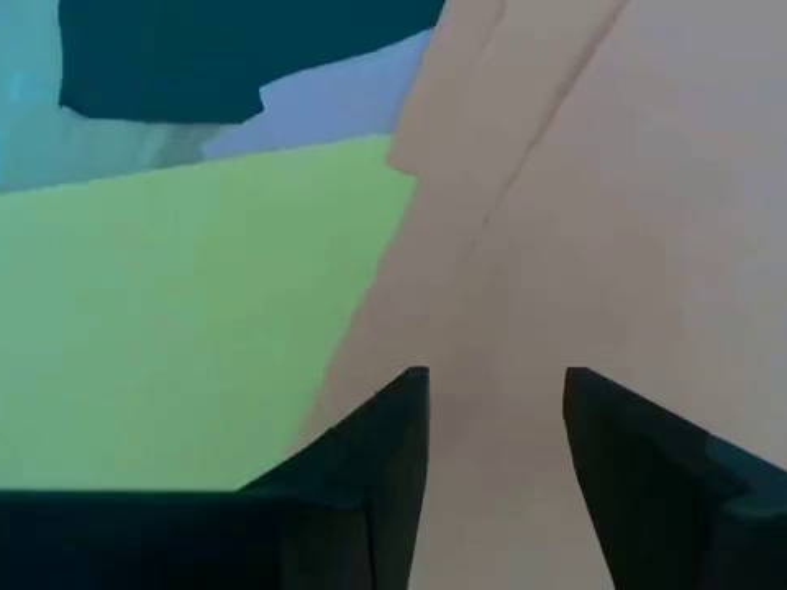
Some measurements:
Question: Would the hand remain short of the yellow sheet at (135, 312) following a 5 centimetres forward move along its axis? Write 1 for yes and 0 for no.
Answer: 0

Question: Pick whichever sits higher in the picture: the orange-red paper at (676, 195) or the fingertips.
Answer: the orange-red paper at (676, 195)

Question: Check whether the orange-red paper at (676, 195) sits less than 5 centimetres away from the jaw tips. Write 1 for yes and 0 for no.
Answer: 0

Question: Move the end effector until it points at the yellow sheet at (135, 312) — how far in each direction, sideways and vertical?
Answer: left by 8.4 centimetres, up by 0.8 centimetres

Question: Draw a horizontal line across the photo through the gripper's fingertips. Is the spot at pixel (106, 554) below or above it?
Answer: below

